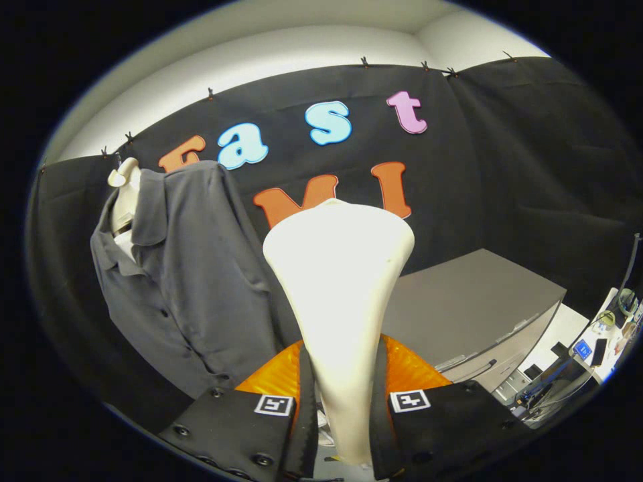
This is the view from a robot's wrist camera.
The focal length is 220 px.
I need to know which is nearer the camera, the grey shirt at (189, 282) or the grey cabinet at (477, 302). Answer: the grey shirt
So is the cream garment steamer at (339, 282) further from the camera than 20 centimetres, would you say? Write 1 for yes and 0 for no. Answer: 0
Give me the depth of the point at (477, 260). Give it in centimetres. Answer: around 58 centimetres
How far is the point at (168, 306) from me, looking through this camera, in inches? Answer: around 13 inches
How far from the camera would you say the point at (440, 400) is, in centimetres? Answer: around 5 centimetres
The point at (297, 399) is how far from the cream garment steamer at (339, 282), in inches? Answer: around 3 inches
